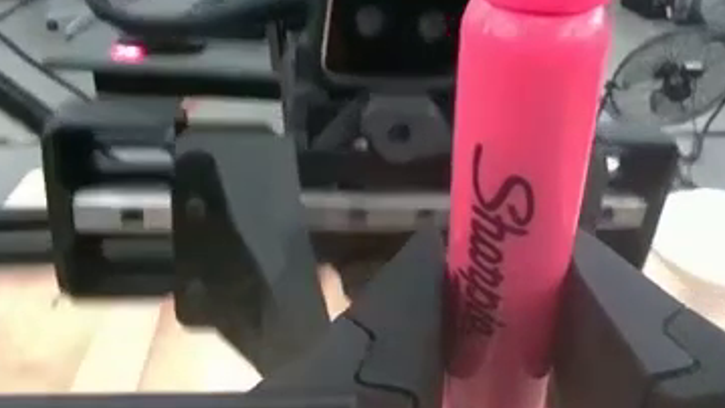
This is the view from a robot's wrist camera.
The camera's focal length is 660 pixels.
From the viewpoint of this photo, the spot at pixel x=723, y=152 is 276.4 cm away.
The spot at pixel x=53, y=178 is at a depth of 17.4 cm.
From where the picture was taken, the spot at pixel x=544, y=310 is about 8.6 cm away.
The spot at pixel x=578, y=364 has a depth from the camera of 8.2 cm.
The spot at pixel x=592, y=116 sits 7.4 cm from the camera.
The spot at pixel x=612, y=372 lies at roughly 7.1 cm from the camera.
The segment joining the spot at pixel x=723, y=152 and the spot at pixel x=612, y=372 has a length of 313.7 cm.
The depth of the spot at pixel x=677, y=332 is 6.8 cm.
